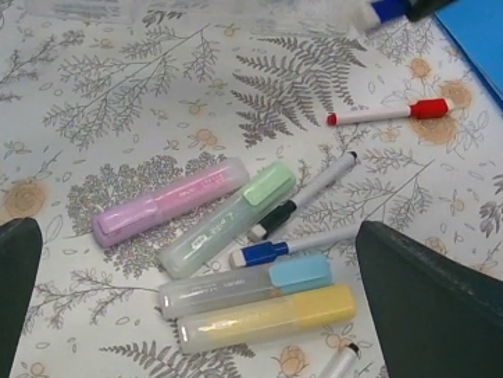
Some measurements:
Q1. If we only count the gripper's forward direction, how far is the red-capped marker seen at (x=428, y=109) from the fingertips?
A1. 24.5cm

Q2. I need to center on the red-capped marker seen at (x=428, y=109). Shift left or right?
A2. right

